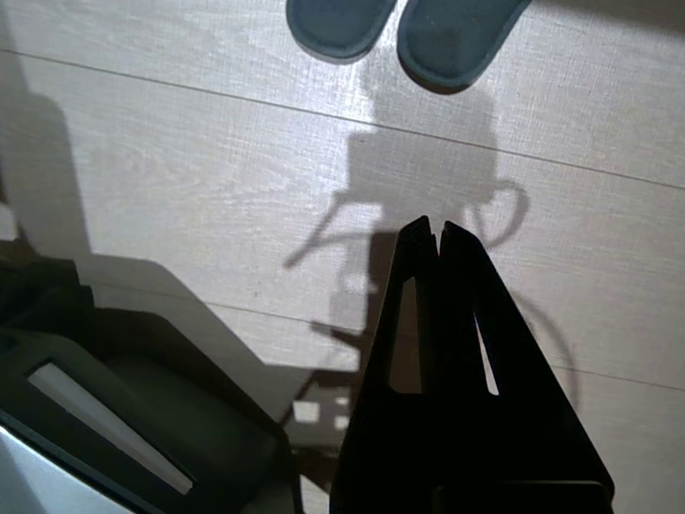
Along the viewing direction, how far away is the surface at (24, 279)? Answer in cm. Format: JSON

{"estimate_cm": 44.1}

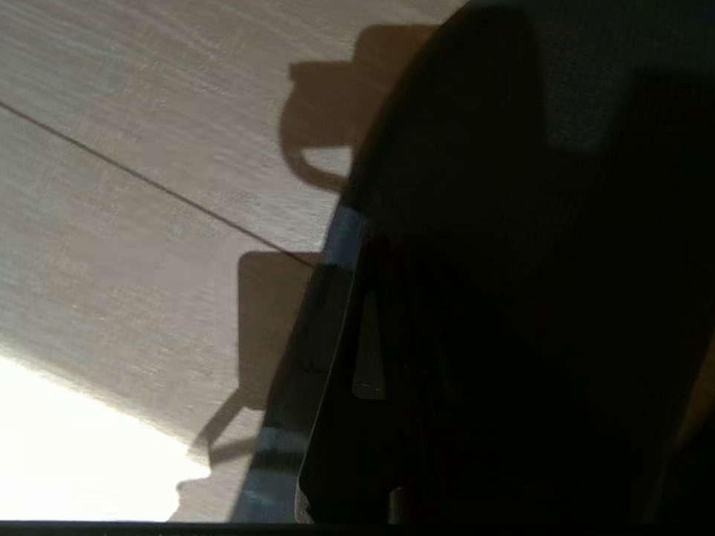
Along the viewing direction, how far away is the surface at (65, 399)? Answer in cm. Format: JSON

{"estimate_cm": 15.0}

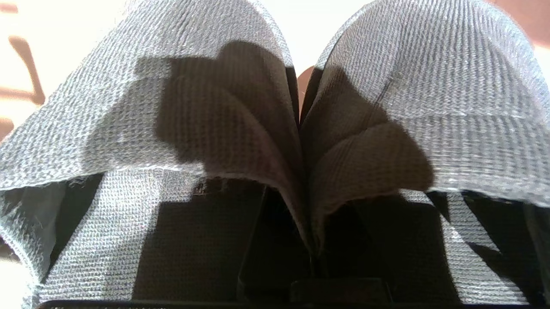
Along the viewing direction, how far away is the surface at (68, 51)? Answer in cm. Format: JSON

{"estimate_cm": 39.0}

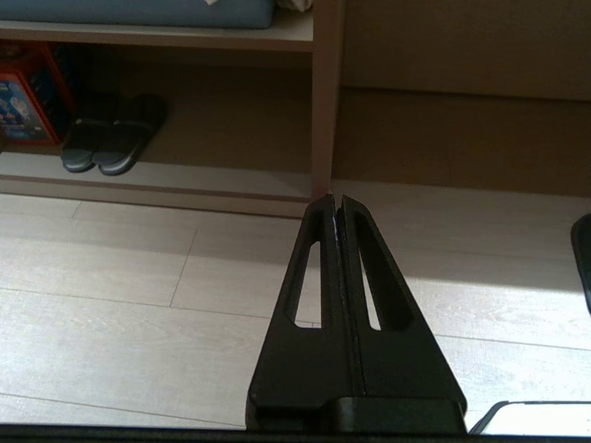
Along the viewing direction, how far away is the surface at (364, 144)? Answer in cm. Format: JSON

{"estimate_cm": 107.0}

